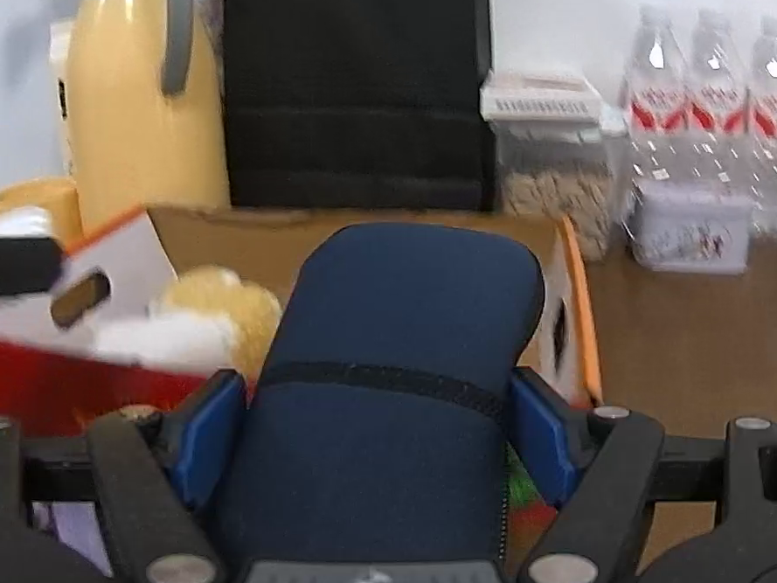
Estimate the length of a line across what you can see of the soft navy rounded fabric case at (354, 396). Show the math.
True span ≈ 4.9 cm
Opposite edges: (261, 379), (497, 422)
Span in pixels = sqrt((497 - 261)^2 + (422 - 379)^2) = 240 px
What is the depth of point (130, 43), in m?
0.477
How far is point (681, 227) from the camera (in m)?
0.508
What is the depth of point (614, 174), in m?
0.536
